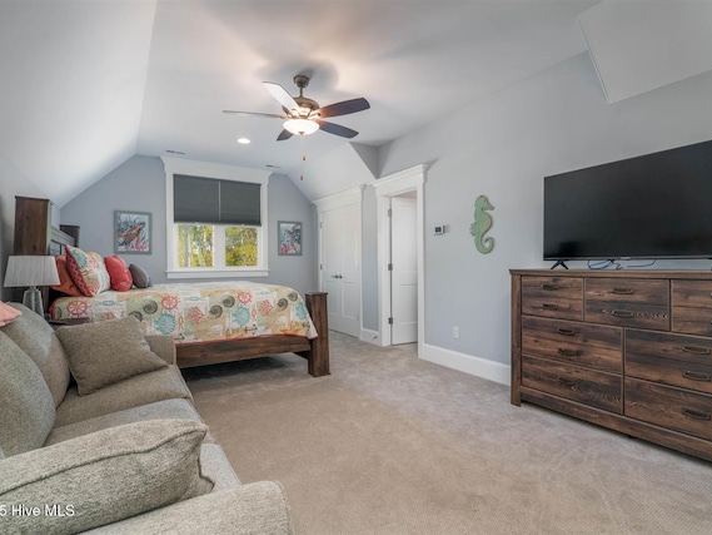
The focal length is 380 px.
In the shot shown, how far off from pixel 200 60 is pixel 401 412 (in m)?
2.95

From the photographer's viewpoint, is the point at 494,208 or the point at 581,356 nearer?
the point at 581,356

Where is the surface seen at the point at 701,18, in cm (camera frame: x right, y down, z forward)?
(191, -138, 205)

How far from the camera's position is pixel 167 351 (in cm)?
231

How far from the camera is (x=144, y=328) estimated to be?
3111 millimetres

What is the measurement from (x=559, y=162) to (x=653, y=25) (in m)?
0.97

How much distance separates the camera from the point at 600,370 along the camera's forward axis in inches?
90.7

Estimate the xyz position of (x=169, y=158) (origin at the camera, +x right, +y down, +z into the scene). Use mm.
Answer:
(-2623, -1534, 5317)

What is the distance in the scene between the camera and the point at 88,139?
3.36 meters

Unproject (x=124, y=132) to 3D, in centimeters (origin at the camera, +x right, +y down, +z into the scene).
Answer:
(-242, -141, 396)

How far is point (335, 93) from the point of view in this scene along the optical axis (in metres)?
3.33

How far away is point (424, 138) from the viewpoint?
13.7 feet

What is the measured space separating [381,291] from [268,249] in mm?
2281

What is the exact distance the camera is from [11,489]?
1.82 ft

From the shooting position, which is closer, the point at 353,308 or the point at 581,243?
the point at 581,243

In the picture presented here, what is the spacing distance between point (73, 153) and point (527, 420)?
14.2 ft

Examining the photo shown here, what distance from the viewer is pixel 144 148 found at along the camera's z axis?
4.90 m

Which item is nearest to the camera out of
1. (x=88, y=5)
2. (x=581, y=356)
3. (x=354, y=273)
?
(x=88, y=5)

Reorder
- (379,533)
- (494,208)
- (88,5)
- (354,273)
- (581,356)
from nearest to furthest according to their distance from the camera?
1. (379,533)
2. (88,5)
3. (581,356)
4. (494,208)
5. (354,273)

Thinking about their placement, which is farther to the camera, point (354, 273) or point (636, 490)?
point (354, 273)

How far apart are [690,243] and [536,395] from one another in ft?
4.36

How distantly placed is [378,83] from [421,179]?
1.32m

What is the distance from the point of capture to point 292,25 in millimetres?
2358
